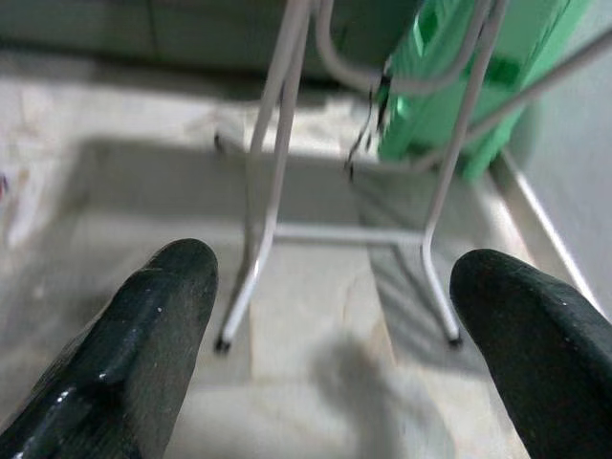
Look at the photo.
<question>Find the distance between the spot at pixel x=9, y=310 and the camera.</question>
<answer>Roughly 70.7 centimeters</answer>
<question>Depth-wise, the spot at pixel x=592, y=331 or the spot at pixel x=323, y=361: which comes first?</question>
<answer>The spot at pixel x=592, y=331</answer>
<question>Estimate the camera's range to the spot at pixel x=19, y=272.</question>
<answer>Roughly 75.6 centimeters</answer>
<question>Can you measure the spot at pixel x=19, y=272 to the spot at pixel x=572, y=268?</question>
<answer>Roughly 124.6 centimeters</answer>
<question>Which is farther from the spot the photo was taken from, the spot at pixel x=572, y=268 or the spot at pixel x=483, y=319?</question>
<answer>The spot at pixel x=572, y=268</answer>
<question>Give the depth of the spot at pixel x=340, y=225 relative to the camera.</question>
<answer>Roughly 97.1 centimeters</answer>
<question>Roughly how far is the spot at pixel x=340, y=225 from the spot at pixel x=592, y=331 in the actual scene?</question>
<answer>Roughly 90.9 centimeters</answer>
